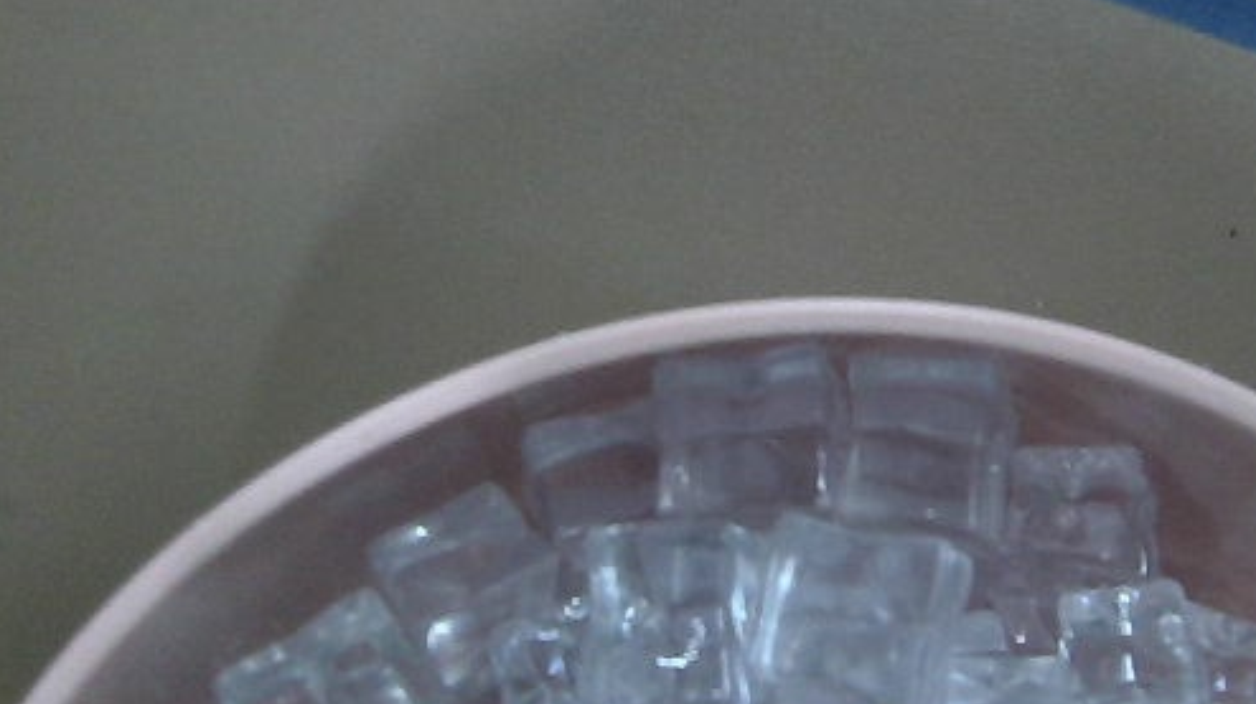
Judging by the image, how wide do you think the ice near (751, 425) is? around 25mm
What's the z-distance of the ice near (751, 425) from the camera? around 159mm
